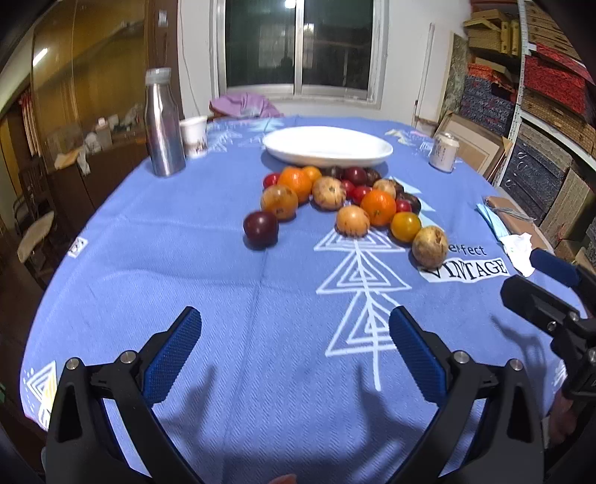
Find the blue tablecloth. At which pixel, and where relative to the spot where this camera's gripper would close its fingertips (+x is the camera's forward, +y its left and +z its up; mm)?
(186, 261), offset (98, 116, 18)

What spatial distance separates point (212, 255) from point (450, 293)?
0.844 ft

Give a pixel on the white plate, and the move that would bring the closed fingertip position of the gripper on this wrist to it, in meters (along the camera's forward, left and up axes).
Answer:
[328,145], offset (0.351, -0.077, 0.261)

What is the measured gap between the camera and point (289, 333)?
17.4cm

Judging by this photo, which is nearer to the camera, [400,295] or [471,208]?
[400,295]

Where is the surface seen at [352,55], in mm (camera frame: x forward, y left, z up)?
(1172, -415, 1353)

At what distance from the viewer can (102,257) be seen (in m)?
0.221

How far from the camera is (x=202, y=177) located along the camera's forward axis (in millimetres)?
376

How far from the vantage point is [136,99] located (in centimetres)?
86.6

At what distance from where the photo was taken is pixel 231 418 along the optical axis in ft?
0.395

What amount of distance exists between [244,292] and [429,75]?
6.031 feet

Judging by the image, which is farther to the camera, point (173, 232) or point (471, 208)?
point (471, 208)

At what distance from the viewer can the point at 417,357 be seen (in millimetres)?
76

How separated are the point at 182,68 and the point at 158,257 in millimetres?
1561

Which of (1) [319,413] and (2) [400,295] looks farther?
(2) [400,295]

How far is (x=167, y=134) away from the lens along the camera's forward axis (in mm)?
343

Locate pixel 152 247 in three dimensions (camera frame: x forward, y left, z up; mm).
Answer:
(242, 175, -2)

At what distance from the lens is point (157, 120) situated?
1.025 ft

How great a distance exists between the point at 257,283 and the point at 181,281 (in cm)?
7.8
